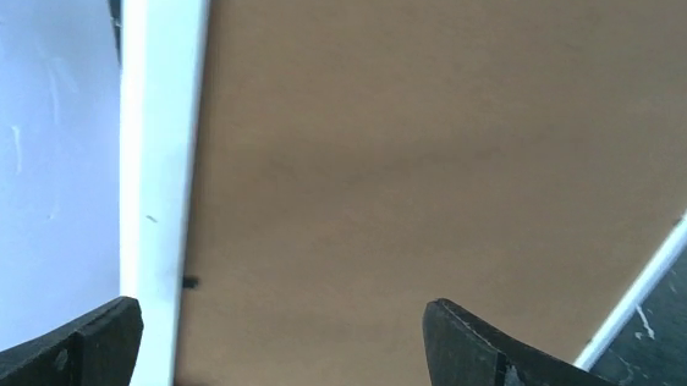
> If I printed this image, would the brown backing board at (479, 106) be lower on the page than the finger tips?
No.
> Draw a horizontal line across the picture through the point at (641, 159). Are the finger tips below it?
Yes.
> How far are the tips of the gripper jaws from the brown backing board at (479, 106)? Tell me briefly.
4.2 in away.
